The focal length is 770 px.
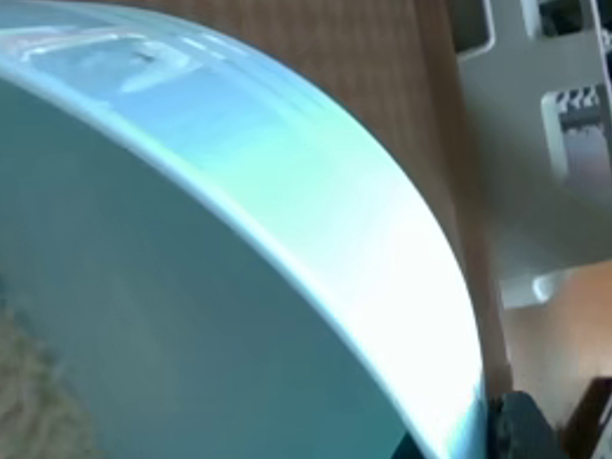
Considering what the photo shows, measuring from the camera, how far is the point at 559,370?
1.951 feet

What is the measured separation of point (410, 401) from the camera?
69 mm

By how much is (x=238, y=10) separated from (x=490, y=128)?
0.218 meters

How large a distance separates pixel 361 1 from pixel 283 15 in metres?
0.073

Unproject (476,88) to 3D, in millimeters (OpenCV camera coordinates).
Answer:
(108, -90, 471)

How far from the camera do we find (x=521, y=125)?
46.2 cm

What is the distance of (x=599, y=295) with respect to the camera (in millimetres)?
733

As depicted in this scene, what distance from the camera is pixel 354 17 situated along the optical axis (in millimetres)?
384

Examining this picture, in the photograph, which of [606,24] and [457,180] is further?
[606,24]

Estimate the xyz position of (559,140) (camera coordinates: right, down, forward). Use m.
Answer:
(0.156, -0.055, 0.454)

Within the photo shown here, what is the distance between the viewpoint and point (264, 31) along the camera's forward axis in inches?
12.65

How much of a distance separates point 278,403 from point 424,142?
329mm

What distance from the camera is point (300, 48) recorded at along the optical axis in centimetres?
34.1

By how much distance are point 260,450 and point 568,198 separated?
37.1cm

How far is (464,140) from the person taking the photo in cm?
47.7

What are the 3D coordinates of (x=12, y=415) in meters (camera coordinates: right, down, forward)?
(-0.044, 0.028, 0.135)

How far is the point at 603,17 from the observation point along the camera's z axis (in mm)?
547

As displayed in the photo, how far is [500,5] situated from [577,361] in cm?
33.6

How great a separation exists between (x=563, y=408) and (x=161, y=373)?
0.532 metres
